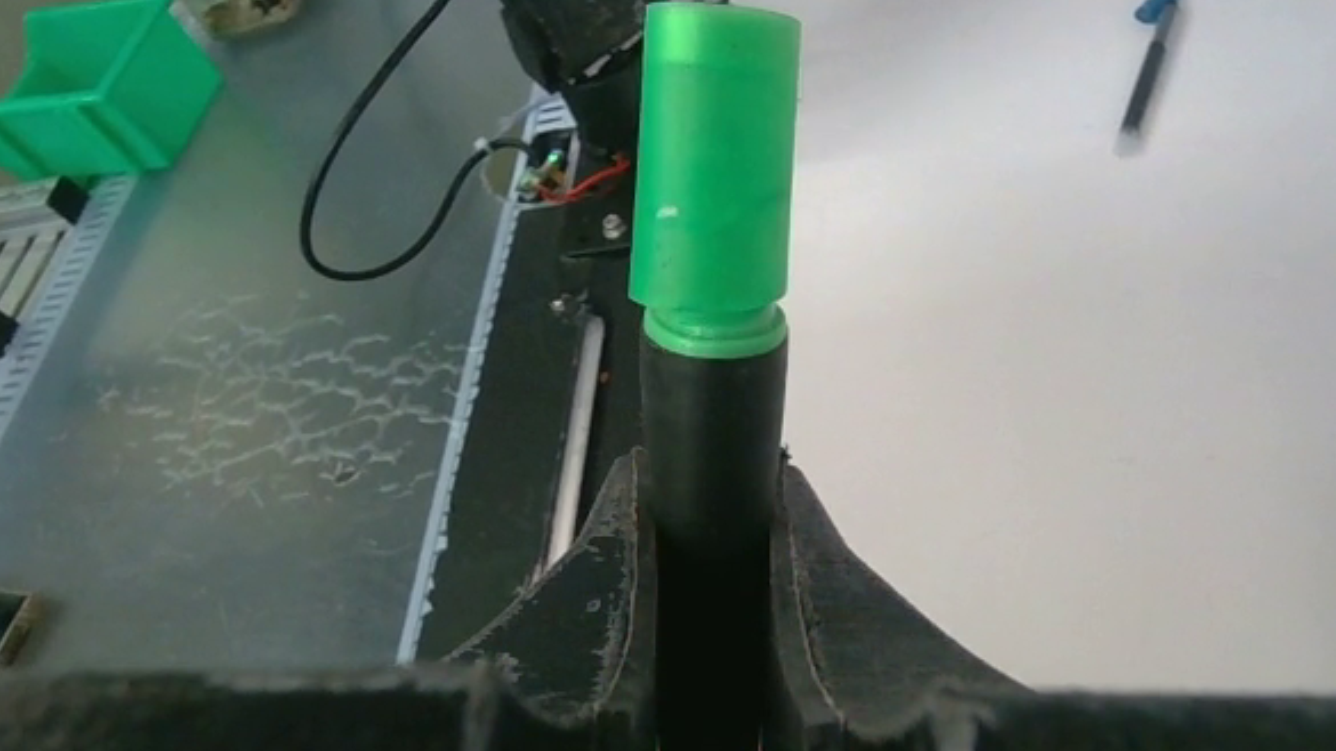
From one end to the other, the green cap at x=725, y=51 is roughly 34 millimetres.
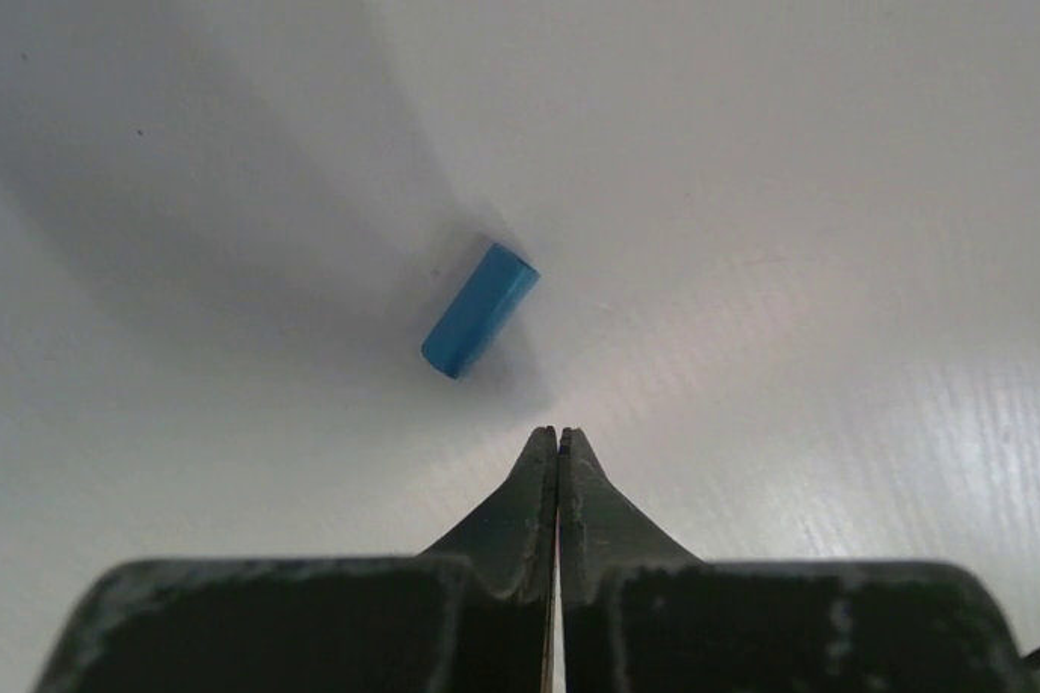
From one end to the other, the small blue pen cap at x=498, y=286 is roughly 31 millimetres.
